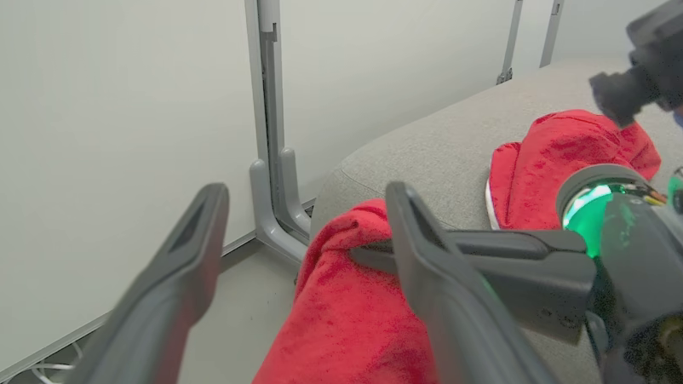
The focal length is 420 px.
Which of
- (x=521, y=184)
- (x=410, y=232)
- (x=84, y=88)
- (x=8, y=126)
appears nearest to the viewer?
(x=410, y=232)

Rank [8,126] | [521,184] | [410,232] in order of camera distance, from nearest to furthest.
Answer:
[410,232] → [521,184] → [8,126]

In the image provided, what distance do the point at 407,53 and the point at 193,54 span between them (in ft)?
2.008

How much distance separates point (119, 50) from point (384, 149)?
0.412 metres

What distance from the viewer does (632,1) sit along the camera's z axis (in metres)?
1.211

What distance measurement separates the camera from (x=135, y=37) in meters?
0.569

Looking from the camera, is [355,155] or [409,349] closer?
[409,349]

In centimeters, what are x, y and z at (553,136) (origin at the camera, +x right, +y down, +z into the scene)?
(22.9, -6.0, 45.4)

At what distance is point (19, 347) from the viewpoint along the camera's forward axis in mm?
603

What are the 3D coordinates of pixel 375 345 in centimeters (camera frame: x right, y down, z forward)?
(1.2, 5.3, 14.7)

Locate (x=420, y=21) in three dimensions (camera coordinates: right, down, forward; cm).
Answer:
(20.6, -44.6, 106.6)

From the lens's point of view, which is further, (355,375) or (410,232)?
(355,375)

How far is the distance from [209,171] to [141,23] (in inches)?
11.07

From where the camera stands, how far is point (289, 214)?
37.16 inches

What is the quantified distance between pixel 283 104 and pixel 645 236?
76.5 centimetres

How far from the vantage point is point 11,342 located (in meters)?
0.592

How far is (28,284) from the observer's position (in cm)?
58.1

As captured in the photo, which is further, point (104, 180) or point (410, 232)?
point (104, 180)

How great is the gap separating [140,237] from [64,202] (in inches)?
5.74

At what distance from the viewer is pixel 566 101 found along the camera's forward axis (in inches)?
29.00

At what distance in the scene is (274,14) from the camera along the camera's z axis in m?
0.731

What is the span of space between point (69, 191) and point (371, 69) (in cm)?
69.7

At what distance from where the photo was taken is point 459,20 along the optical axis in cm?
120.1
